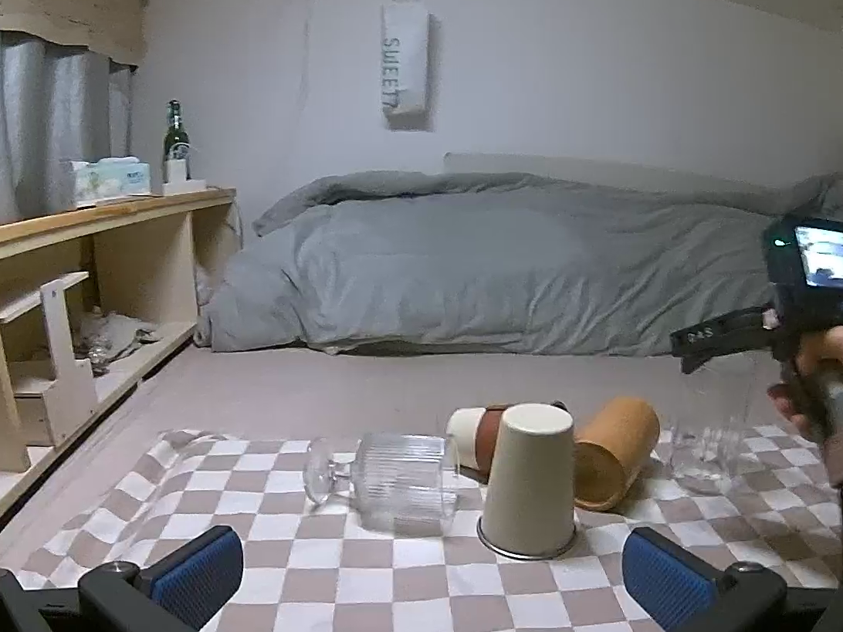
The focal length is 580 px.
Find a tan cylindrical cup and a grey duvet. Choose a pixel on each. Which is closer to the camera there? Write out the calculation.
Tan cylindrical cup: pixel (530, 501), depth ≈ 41.9 cm
Grey duvet: pixel (388, 260), depth ≈ 112.7 cm
Compare the depths: 41.9 < 112.7
Answer: tan cylindrical cup
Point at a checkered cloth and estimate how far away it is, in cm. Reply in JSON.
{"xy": [337, 602], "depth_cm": 37.8}
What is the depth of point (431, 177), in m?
1.334
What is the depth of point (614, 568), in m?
0.409
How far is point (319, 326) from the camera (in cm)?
110.0
